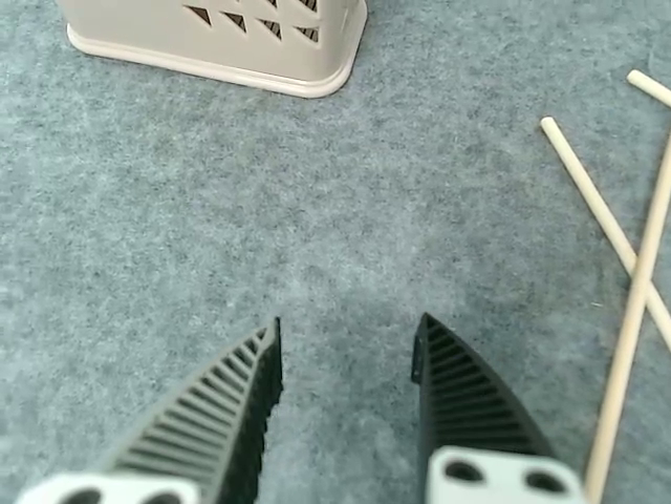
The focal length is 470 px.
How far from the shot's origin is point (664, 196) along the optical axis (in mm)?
201

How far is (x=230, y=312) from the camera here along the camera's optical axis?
0.624 ft

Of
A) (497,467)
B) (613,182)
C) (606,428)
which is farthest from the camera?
(613,182)

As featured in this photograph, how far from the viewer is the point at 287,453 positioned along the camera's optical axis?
170 millimetres

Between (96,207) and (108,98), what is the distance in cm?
6.0

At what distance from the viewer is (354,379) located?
17.9 cm

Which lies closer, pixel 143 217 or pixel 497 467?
pixel 497 467

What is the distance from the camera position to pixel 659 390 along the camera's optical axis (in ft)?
0.575

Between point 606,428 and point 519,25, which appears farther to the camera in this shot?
point 519,25

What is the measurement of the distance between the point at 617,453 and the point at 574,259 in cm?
7.3

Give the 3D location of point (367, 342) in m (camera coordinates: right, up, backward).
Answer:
(0.013, -0.035, -0.184)

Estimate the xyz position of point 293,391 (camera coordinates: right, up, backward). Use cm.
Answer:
(-1.5, -5.2, -17.8)

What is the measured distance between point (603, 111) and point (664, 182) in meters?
0.043

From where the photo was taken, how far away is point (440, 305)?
0.189 m

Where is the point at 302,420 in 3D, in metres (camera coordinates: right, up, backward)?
(-0.011, -0.061, -0.174)

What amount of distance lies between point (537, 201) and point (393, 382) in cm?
10.1

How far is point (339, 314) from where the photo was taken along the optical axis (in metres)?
0.189

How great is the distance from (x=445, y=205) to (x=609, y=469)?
0.115 meters

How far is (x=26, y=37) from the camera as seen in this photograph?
0.812 ft

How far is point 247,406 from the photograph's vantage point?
0.302ft

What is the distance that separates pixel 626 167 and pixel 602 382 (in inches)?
3.84

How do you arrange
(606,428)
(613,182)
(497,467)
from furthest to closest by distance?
1. (613,182)
2. (606,428)
3. (497,467)

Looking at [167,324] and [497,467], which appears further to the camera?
[167,324]
